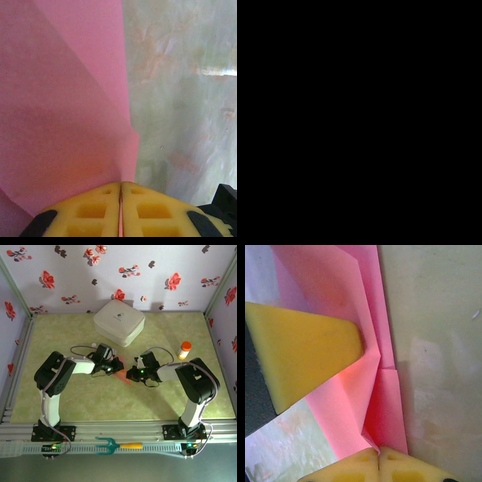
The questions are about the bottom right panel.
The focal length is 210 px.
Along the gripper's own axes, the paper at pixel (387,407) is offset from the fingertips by 4 millimetres right, 23 millimetres up and 4 millimetres forward.
